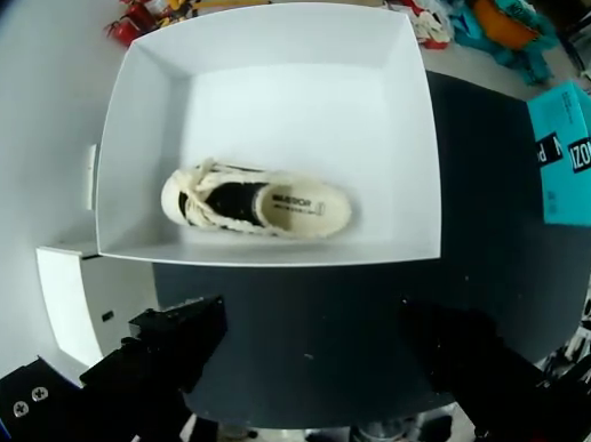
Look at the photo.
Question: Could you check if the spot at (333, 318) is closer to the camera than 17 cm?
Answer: nope

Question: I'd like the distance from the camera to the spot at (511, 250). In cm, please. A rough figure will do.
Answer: 32 cm

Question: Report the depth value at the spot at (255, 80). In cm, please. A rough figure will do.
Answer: 34 cm

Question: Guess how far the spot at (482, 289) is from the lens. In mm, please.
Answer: 329 mm

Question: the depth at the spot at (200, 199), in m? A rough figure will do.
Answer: 0.27 m

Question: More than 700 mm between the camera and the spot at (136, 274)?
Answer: yep

